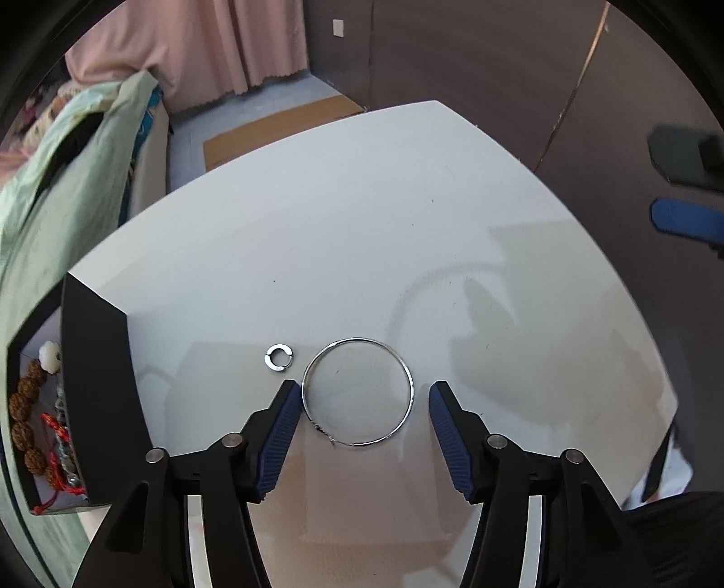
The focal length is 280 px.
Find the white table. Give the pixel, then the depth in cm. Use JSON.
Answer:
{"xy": [362, 225], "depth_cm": 15.6}

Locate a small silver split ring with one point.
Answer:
[279, 358]

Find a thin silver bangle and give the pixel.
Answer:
[409,385]

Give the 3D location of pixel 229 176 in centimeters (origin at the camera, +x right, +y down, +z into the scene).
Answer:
(-10.3, -10.6, 17.7)

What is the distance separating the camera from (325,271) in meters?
0.145

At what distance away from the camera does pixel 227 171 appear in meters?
0.180

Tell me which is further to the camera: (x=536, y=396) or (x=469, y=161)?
(x=469, y=161)

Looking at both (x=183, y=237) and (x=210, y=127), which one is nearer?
(x=183, y=237)

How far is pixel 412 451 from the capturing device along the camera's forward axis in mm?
112

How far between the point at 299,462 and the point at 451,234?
146 mm

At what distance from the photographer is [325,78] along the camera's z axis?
41.09 inches

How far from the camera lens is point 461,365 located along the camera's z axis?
12.7 cm

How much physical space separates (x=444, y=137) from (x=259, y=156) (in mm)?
151

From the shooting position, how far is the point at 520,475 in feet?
0.188

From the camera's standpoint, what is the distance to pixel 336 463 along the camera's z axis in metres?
0.111

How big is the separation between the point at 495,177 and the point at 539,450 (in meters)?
0.183

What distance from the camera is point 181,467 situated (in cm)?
6.4

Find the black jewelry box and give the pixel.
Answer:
(97, 385)

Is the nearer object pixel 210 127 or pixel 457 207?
pixel 457 207

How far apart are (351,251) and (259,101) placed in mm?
1450

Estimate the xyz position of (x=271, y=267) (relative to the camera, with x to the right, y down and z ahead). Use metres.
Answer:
(-0.051, -0.026, 0.147)
